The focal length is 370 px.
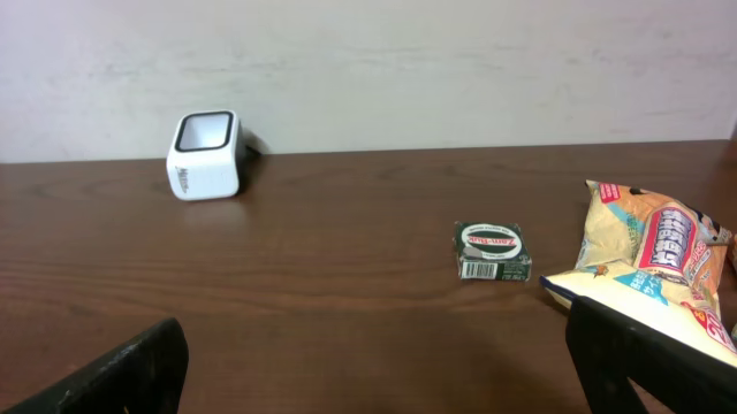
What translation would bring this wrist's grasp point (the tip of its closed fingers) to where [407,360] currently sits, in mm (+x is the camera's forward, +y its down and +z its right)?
(185, 82, 32)

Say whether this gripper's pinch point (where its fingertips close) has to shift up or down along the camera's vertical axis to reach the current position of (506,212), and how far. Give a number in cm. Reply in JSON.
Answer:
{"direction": "up", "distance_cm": 2.7}

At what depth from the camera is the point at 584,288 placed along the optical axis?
26.5cm

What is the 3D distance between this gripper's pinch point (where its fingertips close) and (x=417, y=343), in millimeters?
215

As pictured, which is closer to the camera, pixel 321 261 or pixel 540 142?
pixel 321 261

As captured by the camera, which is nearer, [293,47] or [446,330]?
[446,330]

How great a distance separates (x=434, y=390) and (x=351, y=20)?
45.4 centimetres

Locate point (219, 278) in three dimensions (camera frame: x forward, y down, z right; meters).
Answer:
(0.367, 0.072, -0.143)

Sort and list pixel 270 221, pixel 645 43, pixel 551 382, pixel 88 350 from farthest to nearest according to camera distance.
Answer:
1. pixel 645 43
2. pixel 270 221
3. pixel 88 350
4. pixel 551 382

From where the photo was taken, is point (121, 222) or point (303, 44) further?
point (303, 44)

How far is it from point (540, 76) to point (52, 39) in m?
0.698

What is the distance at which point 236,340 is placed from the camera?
0.994 ft

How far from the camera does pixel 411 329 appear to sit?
304 mm

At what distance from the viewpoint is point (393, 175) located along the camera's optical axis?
538 millimetres

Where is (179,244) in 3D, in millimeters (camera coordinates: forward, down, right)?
(419, 44, -209)

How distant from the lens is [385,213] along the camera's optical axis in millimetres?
455

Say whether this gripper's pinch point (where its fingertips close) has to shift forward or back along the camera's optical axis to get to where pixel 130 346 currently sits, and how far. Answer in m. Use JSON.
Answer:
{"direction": "back", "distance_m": 0.019}

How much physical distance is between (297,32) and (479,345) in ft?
1.477

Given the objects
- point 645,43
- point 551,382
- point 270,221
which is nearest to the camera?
point 551,382

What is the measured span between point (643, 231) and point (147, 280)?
0.462 m

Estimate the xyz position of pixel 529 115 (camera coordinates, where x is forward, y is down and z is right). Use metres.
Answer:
(0.565, -0.137, 0.249)

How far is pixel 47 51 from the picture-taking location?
535 millimetres

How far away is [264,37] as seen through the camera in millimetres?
516

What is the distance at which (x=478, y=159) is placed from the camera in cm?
57.0

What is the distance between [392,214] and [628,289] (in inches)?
9.88

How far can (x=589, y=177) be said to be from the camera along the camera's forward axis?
0.503 meters

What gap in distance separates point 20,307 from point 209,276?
0.170m
